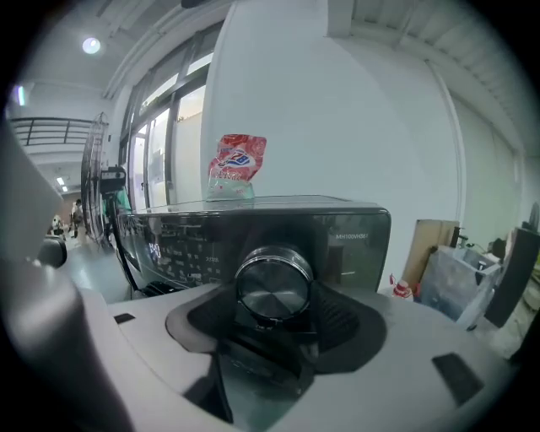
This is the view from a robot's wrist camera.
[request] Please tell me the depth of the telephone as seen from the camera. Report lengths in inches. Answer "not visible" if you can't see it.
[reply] not visible
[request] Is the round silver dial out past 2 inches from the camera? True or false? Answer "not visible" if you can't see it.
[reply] True.
